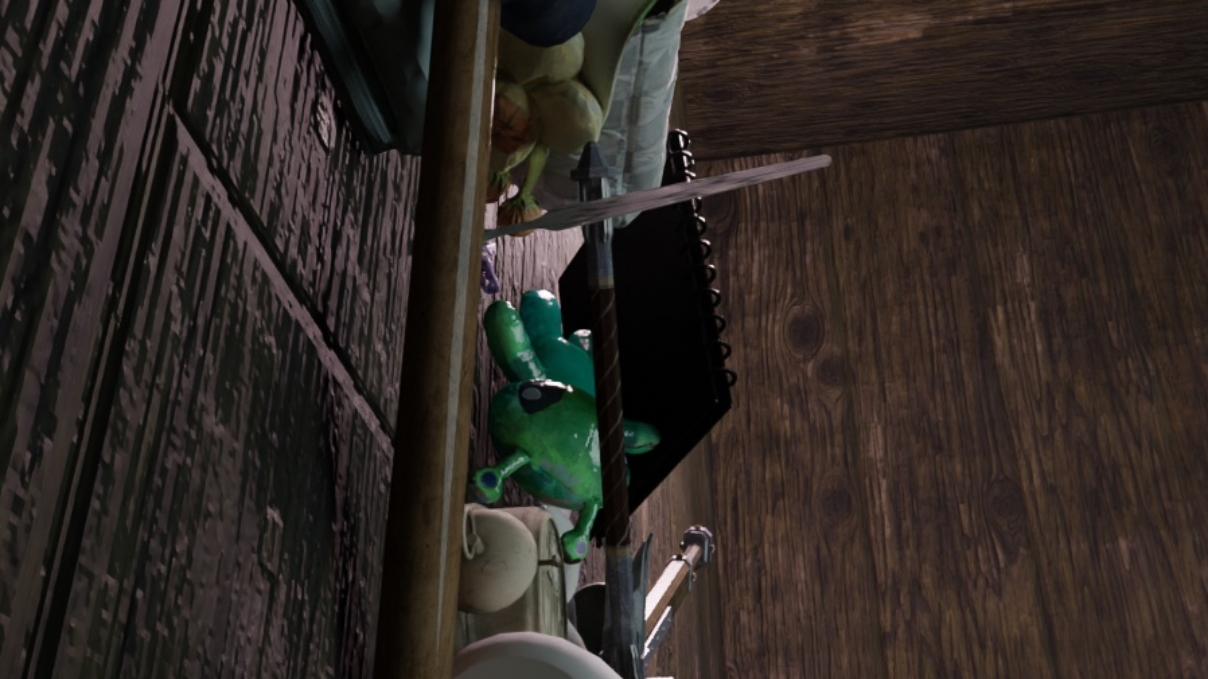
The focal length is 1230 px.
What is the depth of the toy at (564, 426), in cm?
67.7
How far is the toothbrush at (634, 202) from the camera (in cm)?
51.4
